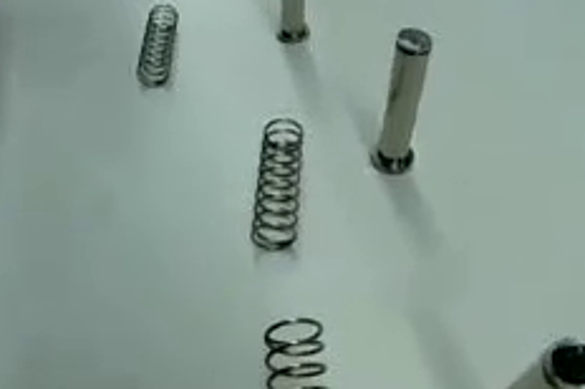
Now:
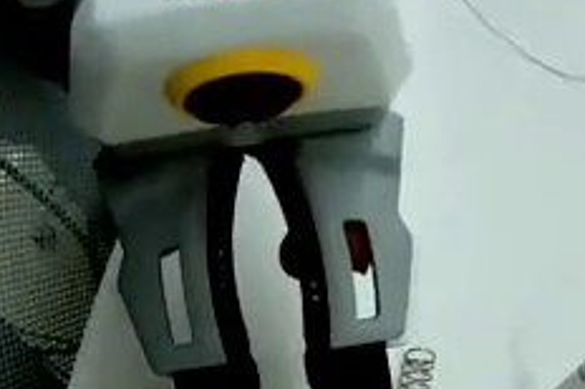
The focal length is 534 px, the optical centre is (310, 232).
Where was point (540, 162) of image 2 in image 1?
out of view
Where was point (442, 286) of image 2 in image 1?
out of view
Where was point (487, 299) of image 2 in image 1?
out of view
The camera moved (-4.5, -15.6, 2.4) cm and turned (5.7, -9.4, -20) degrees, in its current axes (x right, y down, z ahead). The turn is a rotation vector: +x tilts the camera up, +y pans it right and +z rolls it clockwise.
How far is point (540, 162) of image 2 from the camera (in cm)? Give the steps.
Same point in image 1: out of view, so can't triangulate
Depth by eye ≈ 36.0 cm
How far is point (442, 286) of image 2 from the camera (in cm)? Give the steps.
Same point in image 1: out of view, so can't triangulate
Depth by eye ≈ 28.3 cm
